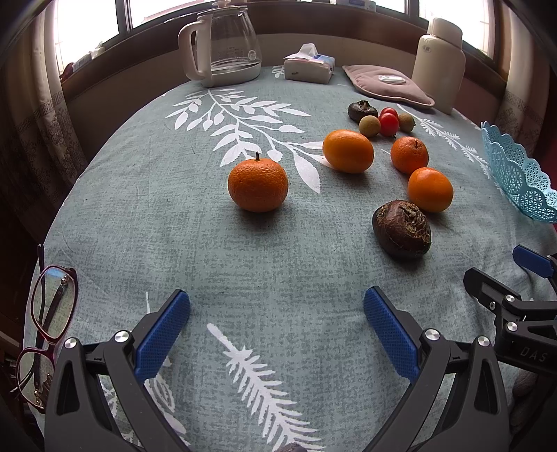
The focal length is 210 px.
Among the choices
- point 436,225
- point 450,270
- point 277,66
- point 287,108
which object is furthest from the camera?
point 277,66

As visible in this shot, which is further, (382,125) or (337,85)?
(337,85)

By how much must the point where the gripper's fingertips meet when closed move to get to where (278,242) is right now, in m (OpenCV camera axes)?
(0.002, -0.027, 0.002)

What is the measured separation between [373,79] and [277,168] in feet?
1.221

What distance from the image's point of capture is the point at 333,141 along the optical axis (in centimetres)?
16.1

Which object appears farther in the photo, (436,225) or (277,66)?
(277,66)

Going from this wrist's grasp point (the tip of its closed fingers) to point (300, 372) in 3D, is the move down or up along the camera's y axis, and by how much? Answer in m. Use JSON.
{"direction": "down", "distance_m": 0.036}

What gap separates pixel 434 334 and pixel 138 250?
0.576 feet

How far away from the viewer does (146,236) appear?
13.5 centimetres

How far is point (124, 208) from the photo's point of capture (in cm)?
15.4

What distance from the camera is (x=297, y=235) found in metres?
0.135

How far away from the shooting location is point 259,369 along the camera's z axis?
0.090 meters

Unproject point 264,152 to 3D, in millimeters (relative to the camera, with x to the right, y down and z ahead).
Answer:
(-11, -74, 196)

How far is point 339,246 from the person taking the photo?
130 millimetres

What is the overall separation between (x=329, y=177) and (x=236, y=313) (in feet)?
0.421

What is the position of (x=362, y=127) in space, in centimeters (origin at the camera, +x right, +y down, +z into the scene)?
(10.0, -11.8, 21.3)

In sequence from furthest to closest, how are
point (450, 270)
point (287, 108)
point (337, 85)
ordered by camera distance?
point (337, 85) > point (287, 108) > point (450, 270)

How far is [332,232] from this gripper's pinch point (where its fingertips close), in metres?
0.050

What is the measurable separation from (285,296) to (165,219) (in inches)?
4.10

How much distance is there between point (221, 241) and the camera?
13.3 centimetres

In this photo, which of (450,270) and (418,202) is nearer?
(450,270)

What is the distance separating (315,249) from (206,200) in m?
0.089

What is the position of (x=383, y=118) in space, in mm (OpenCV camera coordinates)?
(130, -135, 209)

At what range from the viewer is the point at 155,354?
0.219 ft

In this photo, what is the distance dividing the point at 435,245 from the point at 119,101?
3.015ft

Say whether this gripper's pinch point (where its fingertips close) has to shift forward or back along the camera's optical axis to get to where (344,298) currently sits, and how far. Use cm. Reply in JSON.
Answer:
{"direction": "back", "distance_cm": 2.0}

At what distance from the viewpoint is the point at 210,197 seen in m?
0.158
